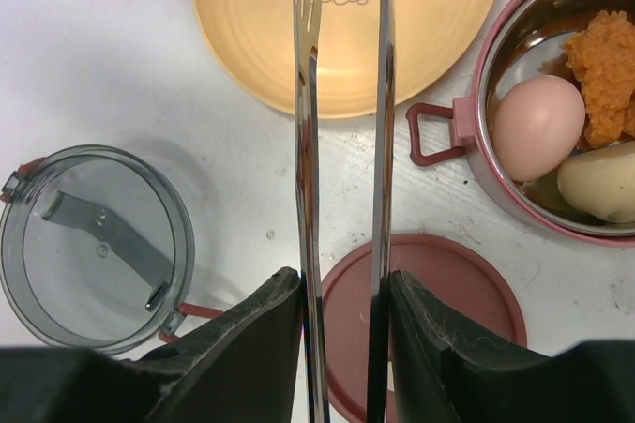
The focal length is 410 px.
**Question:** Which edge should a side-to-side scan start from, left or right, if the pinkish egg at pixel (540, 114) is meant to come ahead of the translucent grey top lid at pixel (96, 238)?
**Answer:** right

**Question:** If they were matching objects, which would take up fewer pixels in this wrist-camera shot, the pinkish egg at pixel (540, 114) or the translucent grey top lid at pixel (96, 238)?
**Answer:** the translucent grey top lid

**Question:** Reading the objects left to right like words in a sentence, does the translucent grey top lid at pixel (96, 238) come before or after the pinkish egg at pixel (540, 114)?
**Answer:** before

